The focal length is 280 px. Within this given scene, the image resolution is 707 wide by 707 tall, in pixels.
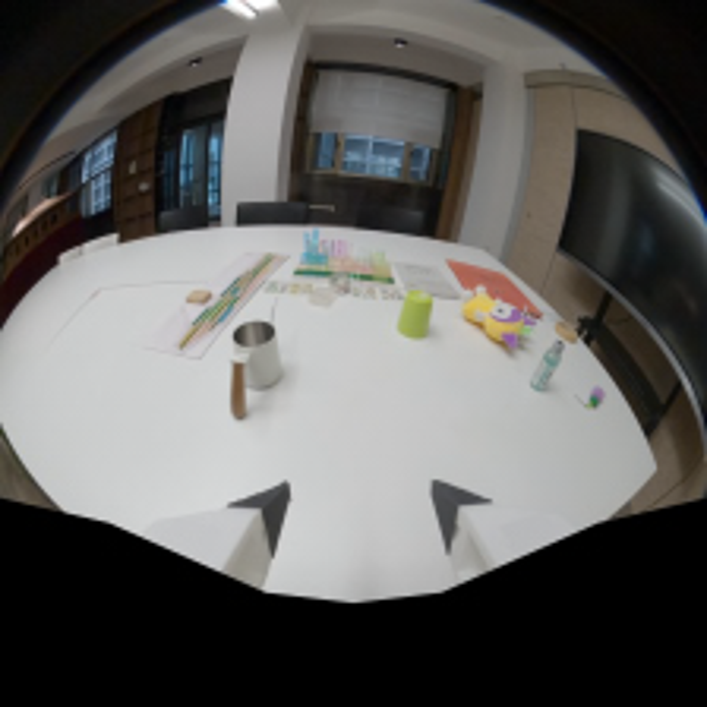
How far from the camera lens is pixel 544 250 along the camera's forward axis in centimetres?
206.3

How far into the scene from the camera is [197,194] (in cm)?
404.0

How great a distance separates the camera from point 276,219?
156.6 cm

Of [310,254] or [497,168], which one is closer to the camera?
[310,254]

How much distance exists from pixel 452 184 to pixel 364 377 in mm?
4515

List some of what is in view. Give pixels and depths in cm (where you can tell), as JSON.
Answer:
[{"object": "yellow toy", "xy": [497, 320], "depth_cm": 59.5}, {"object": "red sheet", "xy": [478, 279]}, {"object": "metal cup", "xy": [257, 355], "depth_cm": 39.2}, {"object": "long ruler-ish strip", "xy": [225, 304], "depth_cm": 61.9}, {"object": "windows", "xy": [374, 153]}, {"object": "dark chair", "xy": [273, 213], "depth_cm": 154.0}]

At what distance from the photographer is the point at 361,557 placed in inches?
9.75

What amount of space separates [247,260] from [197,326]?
42.5cm

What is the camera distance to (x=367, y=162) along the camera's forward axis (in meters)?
3.939

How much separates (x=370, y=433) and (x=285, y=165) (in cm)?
309.0

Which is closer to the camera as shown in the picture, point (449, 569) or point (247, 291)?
point (449, 569)

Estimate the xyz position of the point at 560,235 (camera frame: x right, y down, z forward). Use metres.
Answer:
(1.487, -0.868, 1.408)

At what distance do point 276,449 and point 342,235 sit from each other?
1119 millimetres

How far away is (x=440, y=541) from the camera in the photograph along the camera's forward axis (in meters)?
0.264

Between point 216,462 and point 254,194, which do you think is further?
point 254,194

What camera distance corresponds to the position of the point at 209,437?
34.7 cm

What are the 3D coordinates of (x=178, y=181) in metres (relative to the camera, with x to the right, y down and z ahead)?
(-3.445, -3.425, 3.713)

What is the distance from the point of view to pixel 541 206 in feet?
6.488
